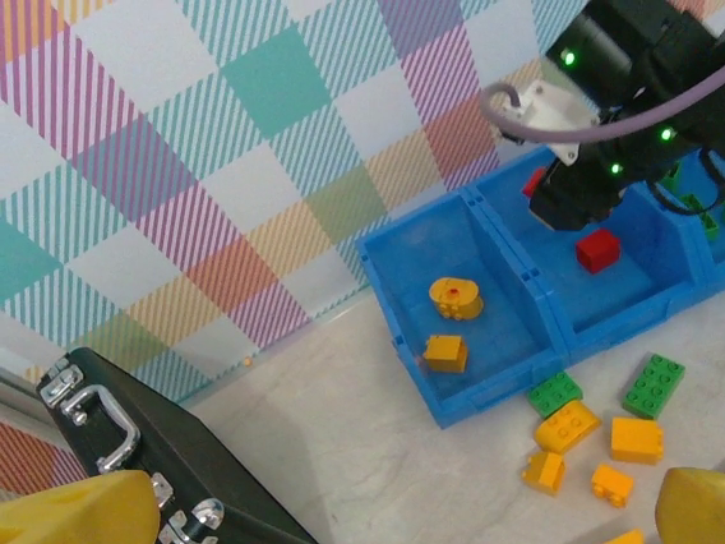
> Which vertical line of a 3x3 composition grid lies closer to the green brick located at column 645, row 401: right or left?
right
> If the image were cropped to keep only x >= width / 2, would the green brick located at column 645, row 401 be cut out?
no
